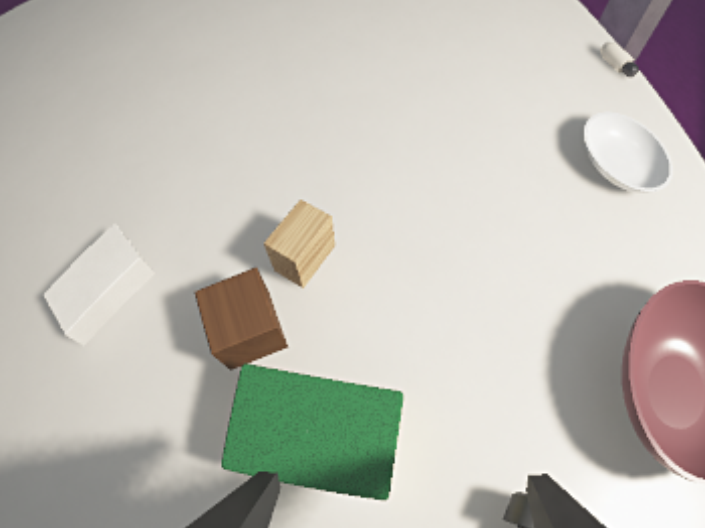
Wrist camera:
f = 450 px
Question: ok so the sponge at 315,432 and the box at 97,285, which one is further away from the camera in this shot
Answer: the box

Question: What's the depth to the bowl at 699,383?
Answer: 0.25 metres

Question: Tell me the distance between the camera and the block at 301,242.
Answer: 0.27 metres

